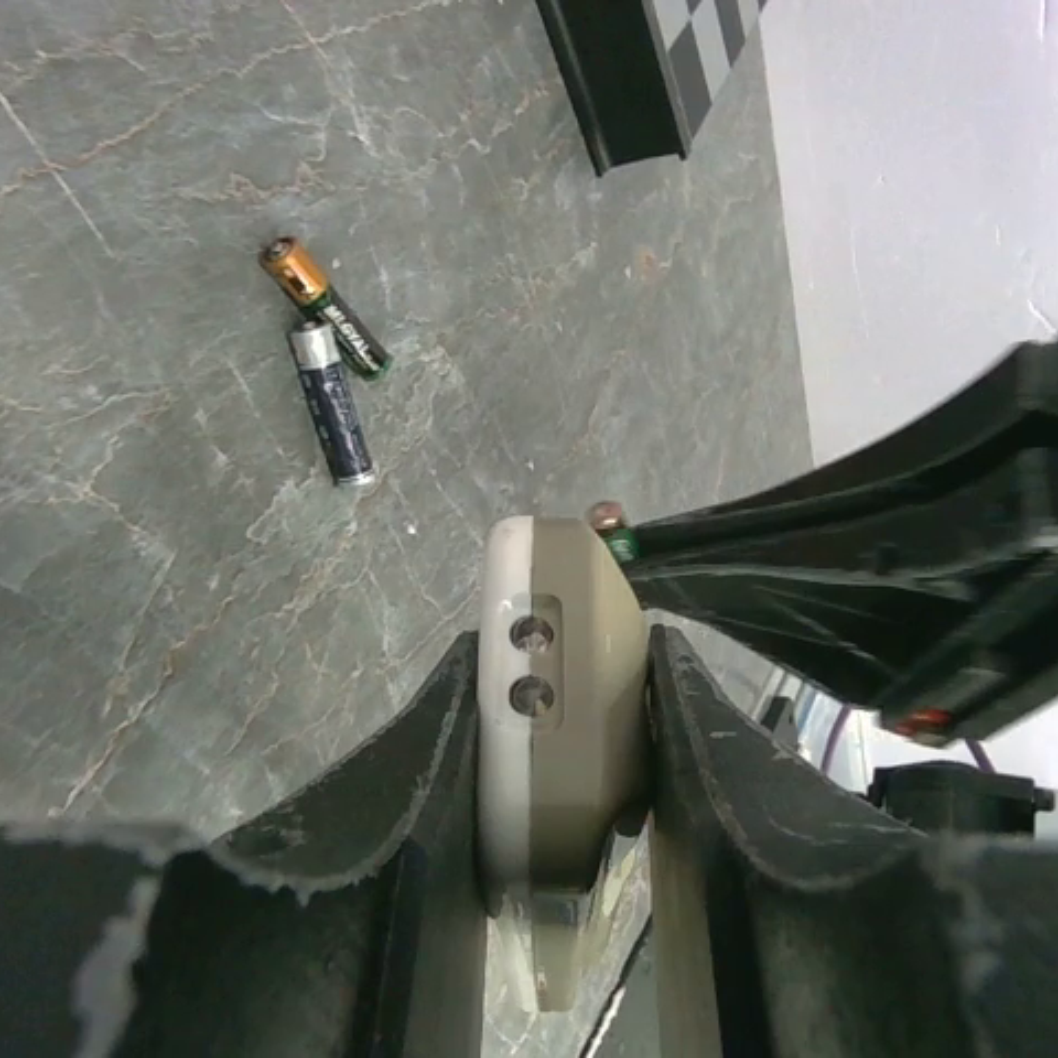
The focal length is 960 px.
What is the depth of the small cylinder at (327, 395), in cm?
23.4
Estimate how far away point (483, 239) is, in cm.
31.0
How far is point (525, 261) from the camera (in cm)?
33.3
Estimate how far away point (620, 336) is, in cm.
40.4
